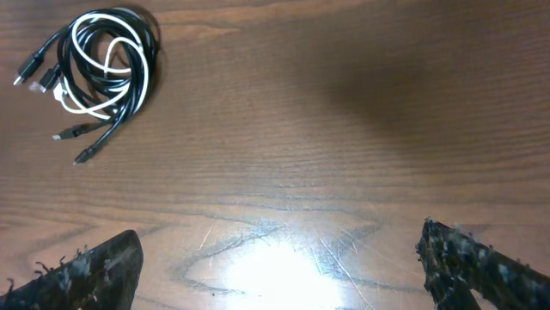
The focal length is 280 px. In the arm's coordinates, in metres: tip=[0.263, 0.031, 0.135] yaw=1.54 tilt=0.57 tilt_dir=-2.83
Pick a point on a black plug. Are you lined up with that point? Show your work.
Black plug: pixel (35, 59)
Spot straight below the gripper: (309, 213)
Offset right in the picture ≈ -0.294 m
Offset up in the picture ≈ 0.158 m
Picture right, in the arm's axes = (cos(yaw), sin(yaw)) = (cos(1.54), sin(1.54)) = (0.031, 1.000)
Picture up, in the arm's axes = (-sin(yaw), cos(yaw)) = (-1.000, 0.031)
Move = offset right × picture right + offset up × picture up = -0.294 × (0.031, 1.000) + 0.158 × (-1.000, 0.031) = (-0.167, -0.289) m
New position = tip + move = (0.263, 0.031) + (-0.167, -0.289) = (0.096, -0.258) m
Length of the move = √((-0.167)² + (-0.289)²) = 0.334 m
Lined up (within 0.02 m)? 0.334 ≥ 0.02, so no
